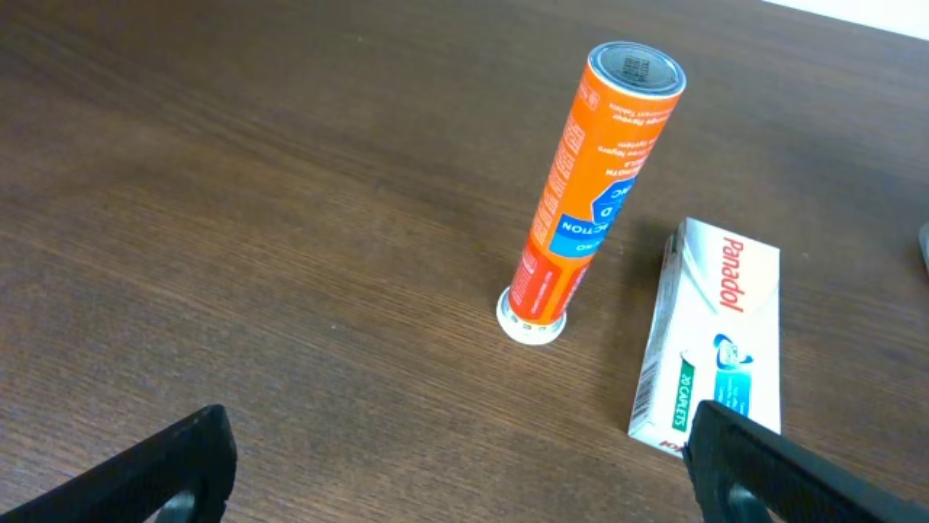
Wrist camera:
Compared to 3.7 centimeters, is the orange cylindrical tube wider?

no

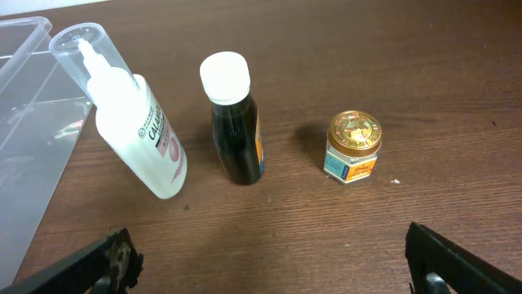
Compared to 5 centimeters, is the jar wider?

no

